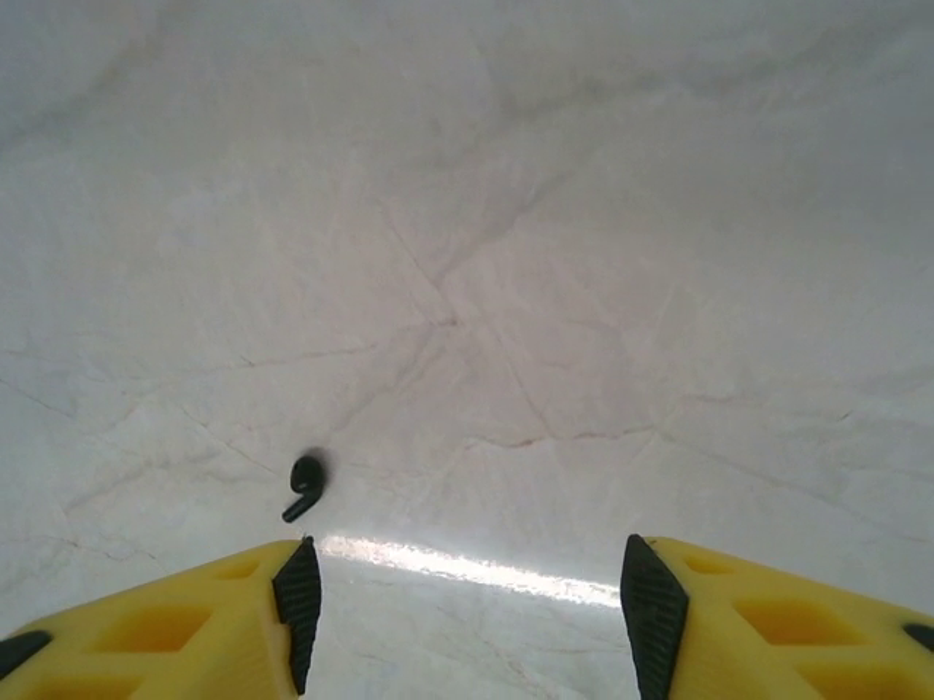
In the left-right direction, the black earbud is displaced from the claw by 0.065 meters left.
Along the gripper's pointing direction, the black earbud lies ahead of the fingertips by 0.125 meters.
